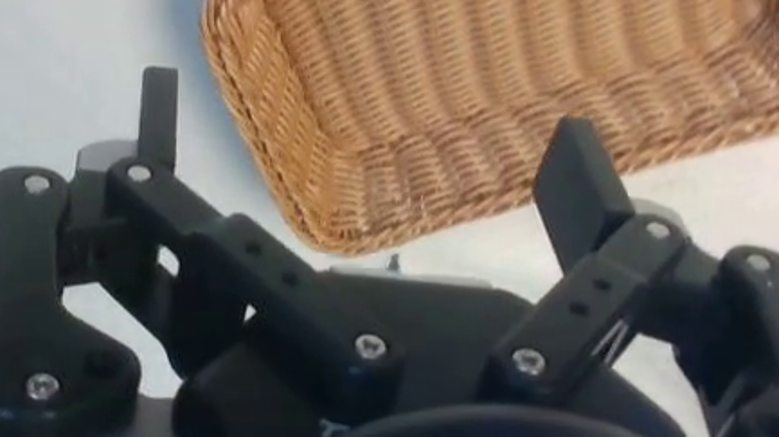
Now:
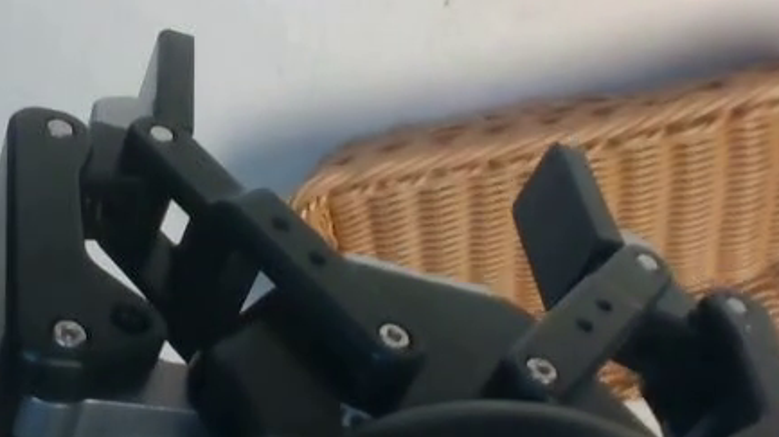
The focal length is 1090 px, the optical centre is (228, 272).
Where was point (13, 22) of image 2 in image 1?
out of view
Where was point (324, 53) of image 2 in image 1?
out of view
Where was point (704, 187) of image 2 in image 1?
out of view
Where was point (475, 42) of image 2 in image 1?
out of view
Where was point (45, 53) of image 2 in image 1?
out of view
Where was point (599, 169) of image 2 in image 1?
out of view
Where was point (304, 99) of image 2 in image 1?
out of view
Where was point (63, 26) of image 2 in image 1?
out of view
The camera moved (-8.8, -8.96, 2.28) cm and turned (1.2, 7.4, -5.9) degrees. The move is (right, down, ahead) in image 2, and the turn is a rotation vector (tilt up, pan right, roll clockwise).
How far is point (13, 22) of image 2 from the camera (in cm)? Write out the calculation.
Same point in image 1: out of view, so can't triangulate
Depth by eye ≈ 47.9 cm
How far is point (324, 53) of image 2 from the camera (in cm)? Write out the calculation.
Same point in image 1: out of view, so can't triangulate
Depth by eye ≈ 49.6 cm
